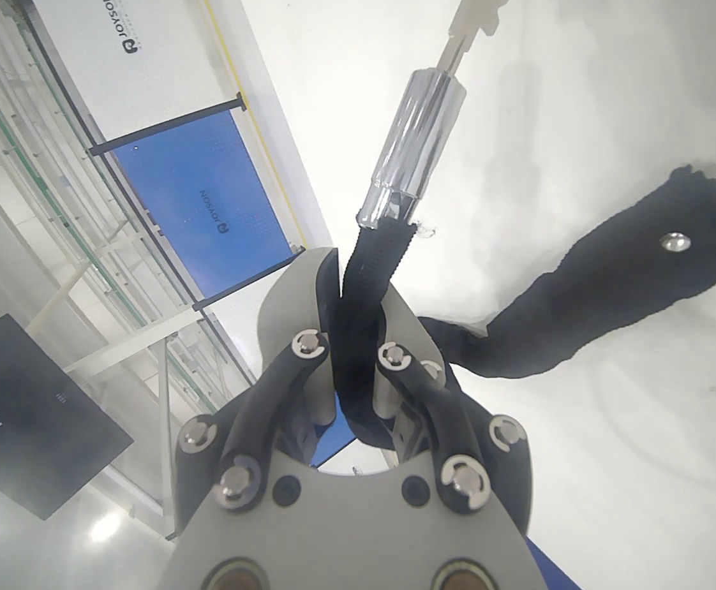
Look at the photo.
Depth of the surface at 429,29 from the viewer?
13.0 centimeters or so.

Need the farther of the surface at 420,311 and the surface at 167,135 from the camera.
The surface at 167,135, by depth.

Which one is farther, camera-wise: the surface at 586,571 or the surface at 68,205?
Probably the surface at 68,205.

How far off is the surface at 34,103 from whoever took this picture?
I'd estimate 397.9 centimeters.

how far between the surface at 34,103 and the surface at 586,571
It's about 703.9 centimeters.

